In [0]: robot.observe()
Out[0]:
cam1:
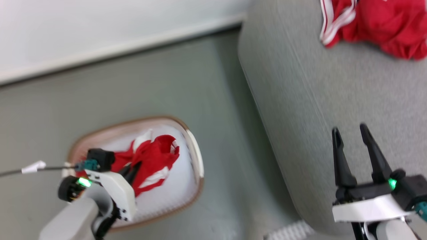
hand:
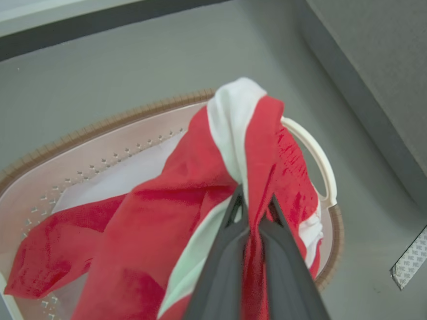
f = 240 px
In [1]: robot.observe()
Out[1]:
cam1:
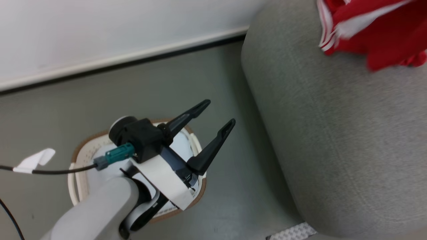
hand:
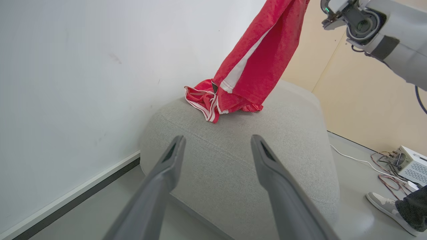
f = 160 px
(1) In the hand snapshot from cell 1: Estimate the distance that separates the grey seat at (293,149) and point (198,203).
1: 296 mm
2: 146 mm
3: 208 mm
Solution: 1
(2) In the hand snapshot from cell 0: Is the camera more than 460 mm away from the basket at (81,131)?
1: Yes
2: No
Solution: 2
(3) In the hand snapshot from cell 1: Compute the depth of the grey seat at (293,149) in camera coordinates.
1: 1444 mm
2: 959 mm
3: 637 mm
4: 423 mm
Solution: 4
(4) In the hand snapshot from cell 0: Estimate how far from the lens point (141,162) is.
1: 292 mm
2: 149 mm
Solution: 1
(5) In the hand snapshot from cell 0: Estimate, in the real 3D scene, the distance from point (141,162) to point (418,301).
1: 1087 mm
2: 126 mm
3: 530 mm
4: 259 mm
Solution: 3
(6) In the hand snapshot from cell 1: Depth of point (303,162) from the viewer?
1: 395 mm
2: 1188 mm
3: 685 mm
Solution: 1
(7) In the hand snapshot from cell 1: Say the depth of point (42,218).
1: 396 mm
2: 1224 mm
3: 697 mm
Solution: 1
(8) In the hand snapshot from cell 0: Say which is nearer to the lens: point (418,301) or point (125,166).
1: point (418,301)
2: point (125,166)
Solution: 2
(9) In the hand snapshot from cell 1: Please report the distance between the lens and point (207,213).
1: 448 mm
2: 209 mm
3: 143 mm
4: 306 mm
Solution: 1
